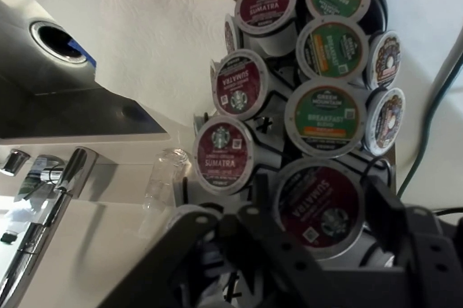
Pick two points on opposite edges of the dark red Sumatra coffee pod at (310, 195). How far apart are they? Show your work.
True size ~ 5.0 cm
Endpoints: (281, 169), (358, 237)
Apparent size = sqrt((358 - 281)**2 + (237 - 169)**2) = 103 px
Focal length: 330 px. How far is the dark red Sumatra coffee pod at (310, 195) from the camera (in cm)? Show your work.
Distance from the camera = focal length * true size / apparent size = 330 * 5.0 / 103 = 16.0 cm
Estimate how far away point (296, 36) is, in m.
0.233
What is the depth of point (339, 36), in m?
0.214
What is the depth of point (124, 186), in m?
0.798
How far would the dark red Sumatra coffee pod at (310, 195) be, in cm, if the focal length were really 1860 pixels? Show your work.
Distance from the camera = focal length * true size / apparent size = 1860 * 5.0 / 103 = 90.3 cm
